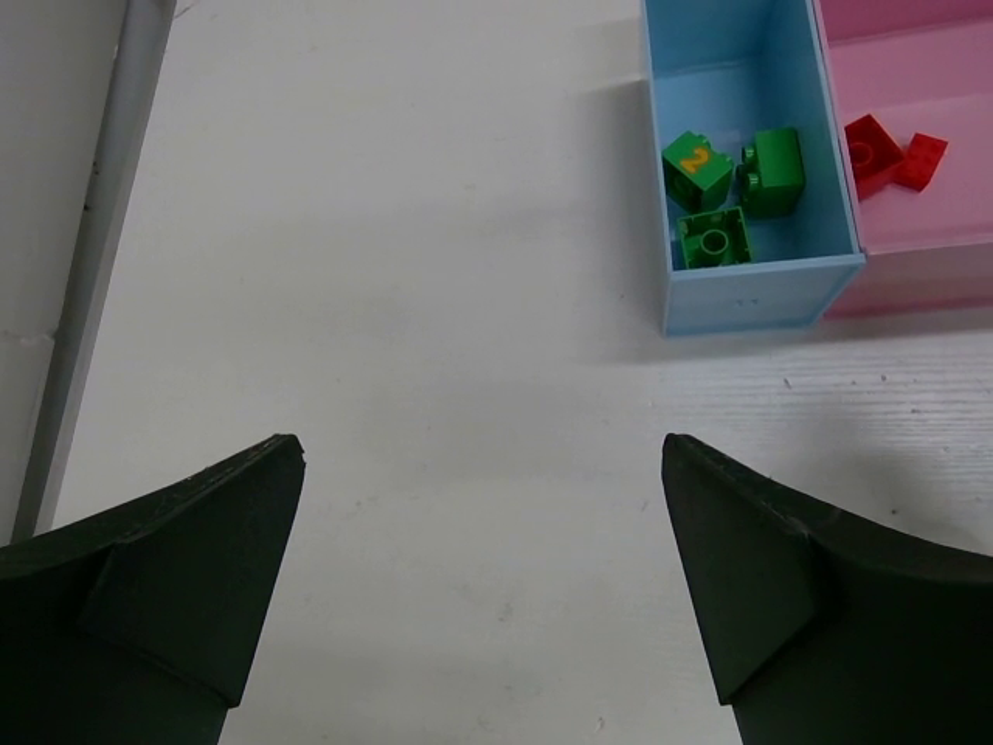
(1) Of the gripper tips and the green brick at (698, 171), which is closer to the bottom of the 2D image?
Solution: The gripper tips are closer to the bottom edge than the green brick at (698, 171).
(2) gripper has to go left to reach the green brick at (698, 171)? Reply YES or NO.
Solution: NO
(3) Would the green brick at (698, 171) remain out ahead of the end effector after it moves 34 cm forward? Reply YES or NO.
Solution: NO
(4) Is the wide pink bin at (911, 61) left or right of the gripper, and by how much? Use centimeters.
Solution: 22.8 cm right, approximately.
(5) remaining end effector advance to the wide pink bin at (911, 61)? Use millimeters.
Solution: 256 mm along the approach axis.
